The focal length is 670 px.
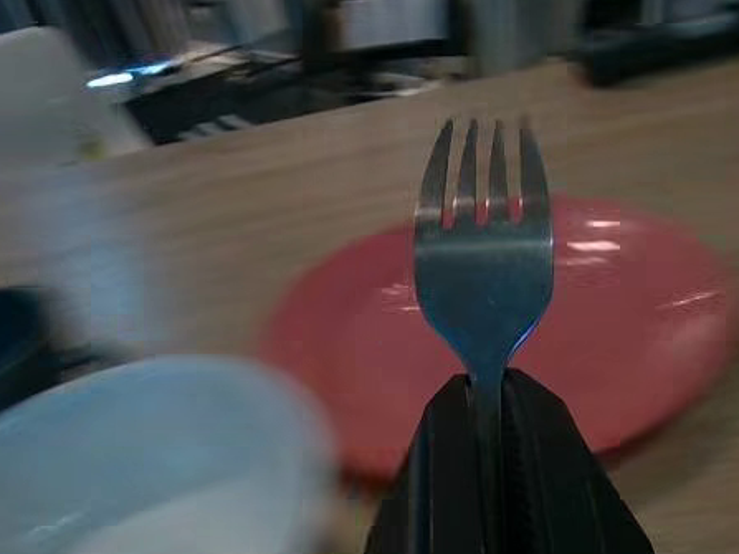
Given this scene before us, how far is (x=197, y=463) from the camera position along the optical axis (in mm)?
244

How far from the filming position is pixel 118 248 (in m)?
0.551

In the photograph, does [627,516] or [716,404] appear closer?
[627,516]

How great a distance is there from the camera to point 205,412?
9.67 inches

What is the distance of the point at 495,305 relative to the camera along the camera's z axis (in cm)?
11.5

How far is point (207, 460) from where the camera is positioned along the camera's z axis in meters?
0.242

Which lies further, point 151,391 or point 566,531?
point 151,391

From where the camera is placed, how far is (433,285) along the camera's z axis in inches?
4.73

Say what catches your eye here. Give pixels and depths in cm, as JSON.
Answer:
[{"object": "fork", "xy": [485, 255], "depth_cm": 12.0}]

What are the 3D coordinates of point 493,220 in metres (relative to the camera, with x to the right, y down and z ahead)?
(0.024, -0.011, 0.126)

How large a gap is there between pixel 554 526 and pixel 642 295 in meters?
0.257

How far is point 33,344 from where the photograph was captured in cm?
29.3

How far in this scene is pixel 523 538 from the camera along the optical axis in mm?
73

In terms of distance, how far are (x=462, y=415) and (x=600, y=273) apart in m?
0.262

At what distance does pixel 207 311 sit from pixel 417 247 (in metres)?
0.307

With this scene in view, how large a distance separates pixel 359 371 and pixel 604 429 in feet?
0.383

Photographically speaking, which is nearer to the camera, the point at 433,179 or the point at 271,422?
the point at 433,179

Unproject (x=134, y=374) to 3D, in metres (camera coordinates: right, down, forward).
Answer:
(-0.089, 0.038, 0.260)
